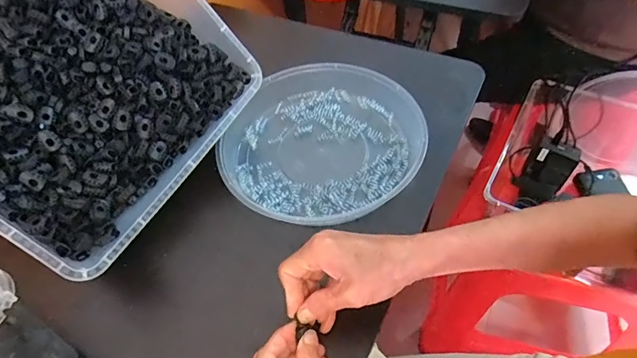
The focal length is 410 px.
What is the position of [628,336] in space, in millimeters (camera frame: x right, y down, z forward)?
(549, 279, 724)

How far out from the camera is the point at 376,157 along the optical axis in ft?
1.573

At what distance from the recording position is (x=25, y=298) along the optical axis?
1.366 feet

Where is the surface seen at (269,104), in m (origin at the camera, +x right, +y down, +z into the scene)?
(-0.065, -0.100, 0.542)

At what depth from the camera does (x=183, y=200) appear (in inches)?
19.00

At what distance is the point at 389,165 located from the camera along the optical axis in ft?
1.541

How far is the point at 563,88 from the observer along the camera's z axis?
0.732m

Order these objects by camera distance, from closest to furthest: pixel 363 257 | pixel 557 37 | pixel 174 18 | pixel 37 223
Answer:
pixel 363 257 < pixel 37 223 < pixel 174 18 < pixel 557 37

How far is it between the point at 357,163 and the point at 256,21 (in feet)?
1.179

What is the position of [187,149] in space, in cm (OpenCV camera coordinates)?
(-14.3, -3.3, 44.7)

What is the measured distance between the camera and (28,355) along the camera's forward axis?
13.34 inches

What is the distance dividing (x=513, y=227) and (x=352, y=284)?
0.460ft

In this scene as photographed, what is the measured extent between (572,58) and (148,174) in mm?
860

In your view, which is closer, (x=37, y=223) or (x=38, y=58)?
(x=37, y=223)

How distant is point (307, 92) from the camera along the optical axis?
551 mm

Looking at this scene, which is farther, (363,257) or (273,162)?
(273,162)

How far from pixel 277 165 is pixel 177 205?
0.125m

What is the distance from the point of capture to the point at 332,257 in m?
0.321

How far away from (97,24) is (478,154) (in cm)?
131.1

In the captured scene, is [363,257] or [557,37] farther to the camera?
[557,37]

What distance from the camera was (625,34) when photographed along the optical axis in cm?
75.8

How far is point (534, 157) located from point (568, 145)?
0.245 feet

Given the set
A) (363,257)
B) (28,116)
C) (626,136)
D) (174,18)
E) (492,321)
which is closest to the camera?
(363,257)
